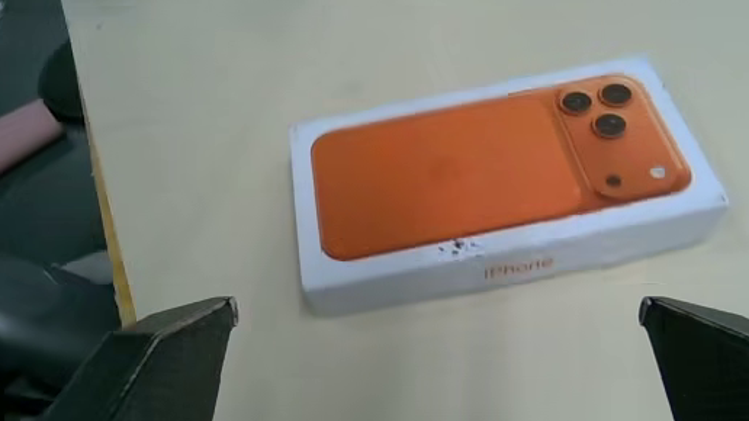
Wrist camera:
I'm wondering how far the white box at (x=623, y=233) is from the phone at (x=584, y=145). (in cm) Roughly 4.0 centimetres.
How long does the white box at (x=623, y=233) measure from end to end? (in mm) Roughly 165 millimetres at its longest.
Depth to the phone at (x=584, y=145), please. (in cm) Close to 23.4 centimetres.
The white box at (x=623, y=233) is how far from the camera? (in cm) Approximately 22.1 centimetres.
